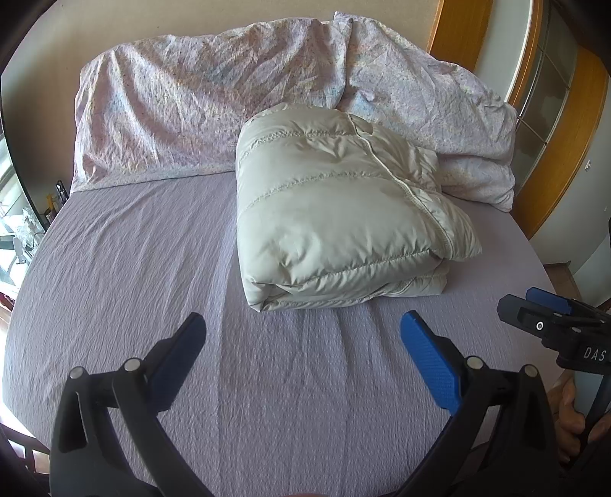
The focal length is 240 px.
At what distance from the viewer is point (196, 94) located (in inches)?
11.43

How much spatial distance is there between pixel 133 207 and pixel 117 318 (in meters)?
0.194

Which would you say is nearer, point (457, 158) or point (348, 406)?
point (348, 406)

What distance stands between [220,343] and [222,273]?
0.084 meters

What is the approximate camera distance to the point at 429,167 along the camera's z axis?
1.156ft

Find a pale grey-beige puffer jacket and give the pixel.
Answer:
(336, 206)

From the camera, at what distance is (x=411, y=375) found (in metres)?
0.208

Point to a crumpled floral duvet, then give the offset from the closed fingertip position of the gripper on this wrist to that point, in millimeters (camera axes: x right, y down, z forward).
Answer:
[190, 111], offset (-190, -265, 181)

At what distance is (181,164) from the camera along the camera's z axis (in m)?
0.366

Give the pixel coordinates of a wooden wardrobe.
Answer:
(550, 114)

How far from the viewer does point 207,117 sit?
0.324 metres

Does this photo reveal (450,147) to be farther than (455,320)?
Yes

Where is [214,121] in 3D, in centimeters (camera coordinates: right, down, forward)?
(-15.1, -21.3, 33.1)

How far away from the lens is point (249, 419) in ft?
0.535

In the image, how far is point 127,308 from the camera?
8.02 inches

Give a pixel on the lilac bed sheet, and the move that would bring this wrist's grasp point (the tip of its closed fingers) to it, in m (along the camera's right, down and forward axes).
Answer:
[133,287], offset (-0.202, 0.011, 0.092)

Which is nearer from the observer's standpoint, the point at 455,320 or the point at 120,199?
the point at 455,320

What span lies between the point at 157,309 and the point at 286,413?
0.170 meters

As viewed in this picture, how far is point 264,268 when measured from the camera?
7.23 inches

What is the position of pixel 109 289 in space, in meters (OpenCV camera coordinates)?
(-0.239, 0.049, 0.211)

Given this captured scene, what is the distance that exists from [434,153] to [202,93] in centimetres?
43.1
